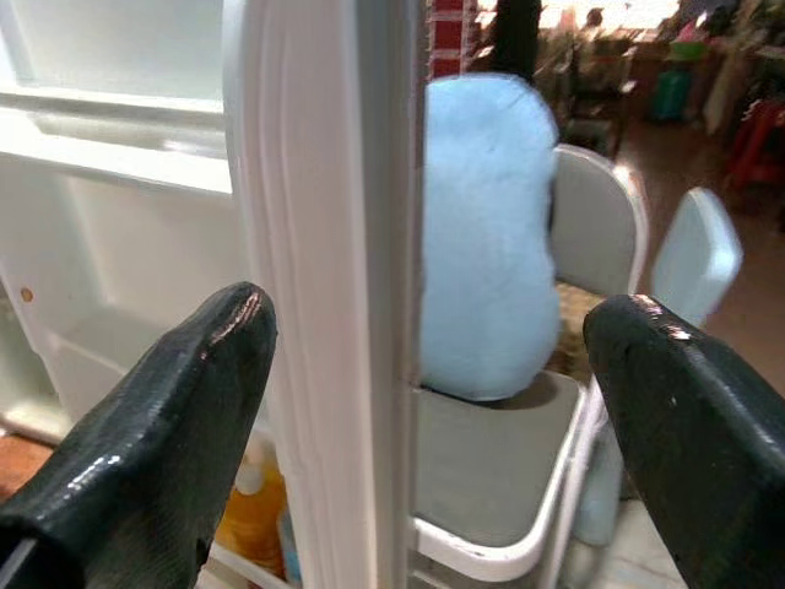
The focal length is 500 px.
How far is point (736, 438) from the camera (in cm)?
6.2
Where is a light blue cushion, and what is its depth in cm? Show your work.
Position in the image: (488, 330)
Endpoints: (490, 75), (490, 399)
Span in pixels = 399 - 75 = 324 px
Real span ≈ 43.3 cm
Depth = focal length * real span / span in pixels = 500 * 43.3 / 324 = 66.8 cm
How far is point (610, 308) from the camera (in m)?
0.095
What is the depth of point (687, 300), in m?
0.669
